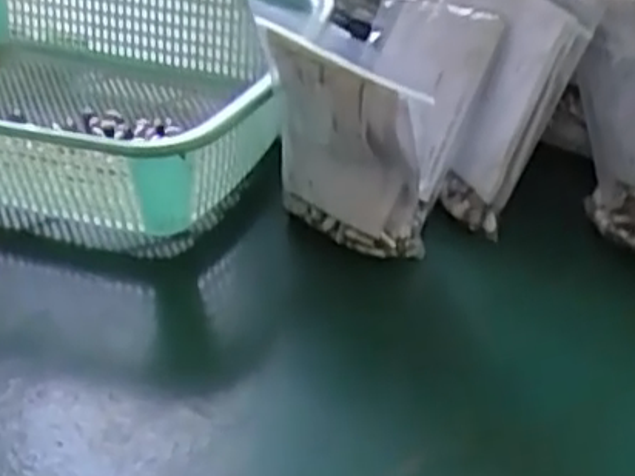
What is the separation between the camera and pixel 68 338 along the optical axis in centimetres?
43.3

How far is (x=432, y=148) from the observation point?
49.0 cm

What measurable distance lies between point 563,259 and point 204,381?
0.661 ft

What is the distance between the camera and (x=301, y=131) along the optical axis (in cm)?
46.8

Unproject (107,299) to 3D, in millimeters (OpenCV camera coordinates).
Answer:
(-110, 32, 470)

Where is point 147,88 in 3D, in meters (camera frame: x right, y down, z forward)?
(-0.110, -0.097, 0.586)

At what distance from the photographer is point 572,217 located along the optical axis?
508mm

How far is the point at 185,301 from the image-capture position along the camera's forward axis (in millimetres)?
477

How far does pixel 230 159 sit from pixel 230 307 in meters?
0.084

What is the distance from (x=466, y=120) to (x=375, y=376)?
0.150 m

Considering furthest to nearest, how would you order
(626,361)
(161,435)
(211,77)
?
(211,77)
(626,361)
(161,435)

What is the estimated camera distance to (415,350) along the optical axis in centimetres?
45.1

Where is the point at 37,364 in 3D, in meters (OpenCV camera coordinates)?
(-0.128, 0.058, 0.413)

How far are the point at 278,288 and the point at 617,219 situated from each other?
0.612ft

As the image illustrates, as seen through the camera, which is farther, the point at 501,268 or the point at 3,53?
the point at 3,53

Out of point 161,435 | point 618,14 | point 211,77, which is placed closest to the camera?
point 161,435

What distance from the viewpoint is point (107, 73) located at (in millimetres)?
596

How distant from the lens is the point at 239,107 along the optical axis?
0.447 metres

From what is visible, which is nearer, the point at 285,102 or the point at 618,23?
the point at 618,23

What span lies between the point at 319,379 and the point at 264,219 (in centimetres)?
10.2

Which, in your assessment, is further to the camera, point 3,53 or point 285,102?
point 3,53

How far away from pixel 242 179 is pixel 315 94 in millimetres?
96

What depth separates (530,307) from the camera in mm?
459
